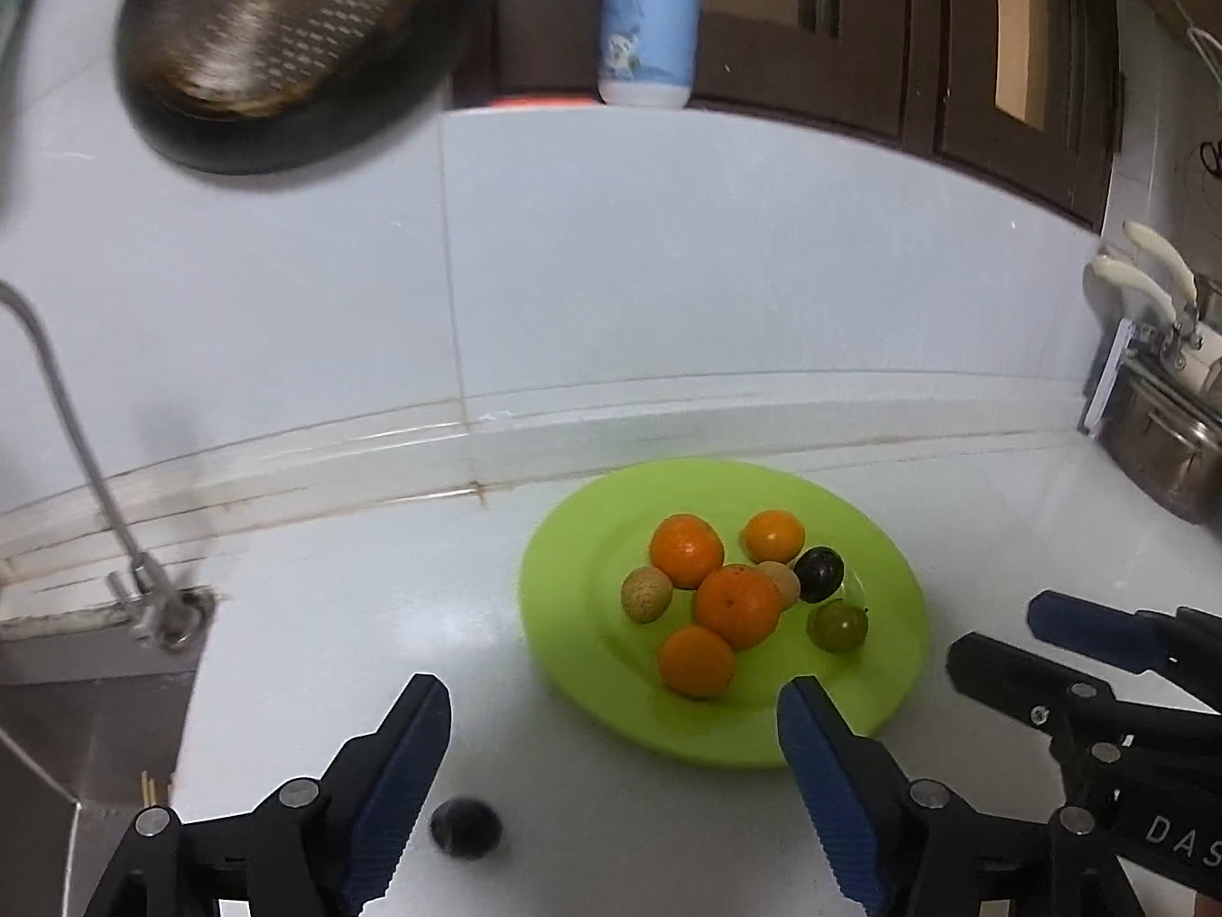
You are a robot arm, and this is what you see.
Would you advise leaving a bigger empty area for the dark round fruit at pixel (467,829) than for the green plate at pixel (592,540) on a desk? No
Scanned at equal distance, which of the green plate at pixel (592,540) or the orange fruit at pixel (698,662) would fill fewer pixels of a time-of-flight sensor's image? The orange fruit
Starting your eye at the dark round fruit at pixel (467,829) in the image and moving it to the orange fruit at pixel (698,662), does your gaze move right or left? Right
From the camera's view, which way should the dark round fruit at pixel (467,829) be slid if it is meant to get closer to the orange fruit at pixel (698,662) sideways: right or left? Right
